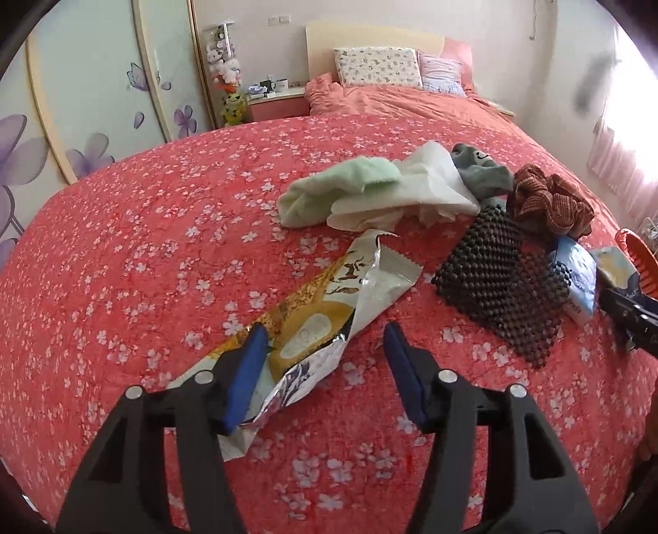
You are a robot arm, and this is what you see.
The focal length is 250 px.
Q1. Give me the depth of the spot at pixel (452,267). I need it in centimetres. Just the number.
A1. 13.4

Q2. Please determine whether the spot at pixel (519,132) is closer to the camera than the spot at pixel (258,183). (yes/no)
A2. No.

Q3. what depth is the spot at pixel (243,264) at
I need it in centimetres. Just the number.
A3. 16.0

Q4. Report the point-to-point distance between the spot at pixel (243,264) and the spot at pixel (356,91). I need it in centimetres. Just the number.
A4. 168.2

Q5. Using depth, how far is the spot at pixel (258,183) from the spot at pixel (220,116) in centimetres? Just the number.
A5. 209.9

